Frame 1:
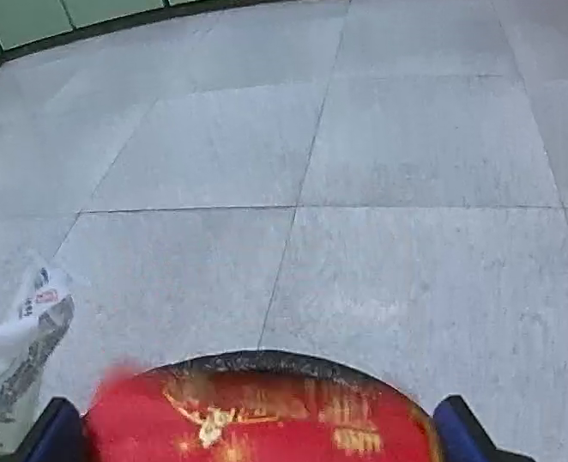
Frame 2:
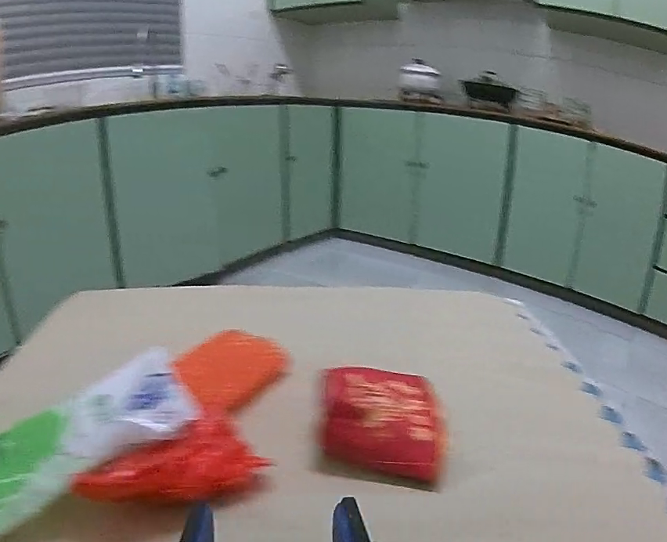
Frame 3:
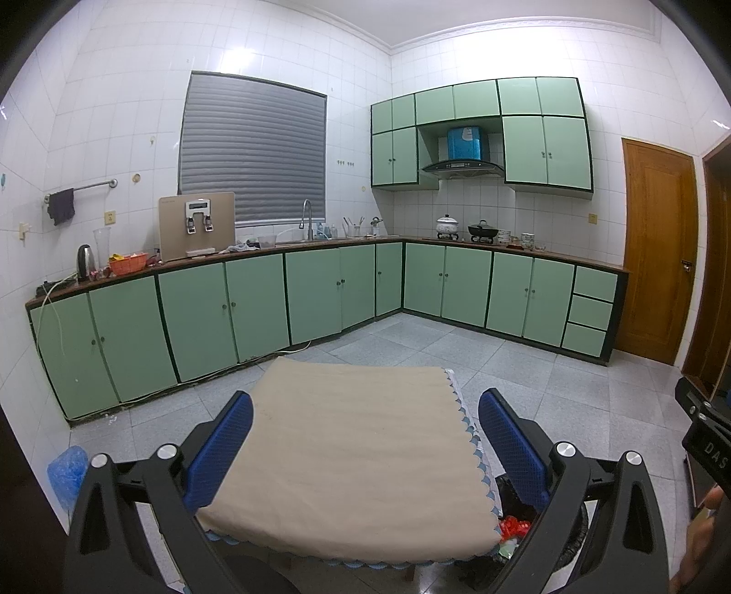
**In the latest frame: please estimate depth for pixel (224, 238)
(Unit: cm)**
167.6

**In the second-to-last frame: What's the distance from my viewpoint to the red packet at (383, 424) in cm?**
28.1

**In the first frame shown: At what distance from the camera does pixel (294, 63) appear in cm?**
140.3

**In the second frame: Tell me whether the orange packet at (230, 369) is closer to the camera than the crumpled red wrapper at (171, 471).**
no

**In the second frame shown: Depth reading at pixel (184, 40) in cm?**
220.2

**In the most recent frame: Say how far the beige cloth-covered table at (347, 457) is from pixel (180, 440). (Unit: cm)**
108.8

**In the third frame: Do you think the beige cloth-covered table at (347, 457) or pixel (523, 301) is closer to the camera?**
beige cloth-covered table at (347, 457)

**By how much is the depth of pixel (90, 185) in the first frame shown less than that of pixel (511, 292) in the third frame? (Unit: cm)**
92.0

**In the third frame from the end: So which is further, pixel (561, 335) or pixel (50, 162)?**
pixel (50, 162)

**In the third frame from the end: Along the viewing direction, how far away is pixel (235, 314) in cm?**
80.9

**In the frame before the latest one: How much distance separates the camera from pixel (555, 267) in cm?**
203.9

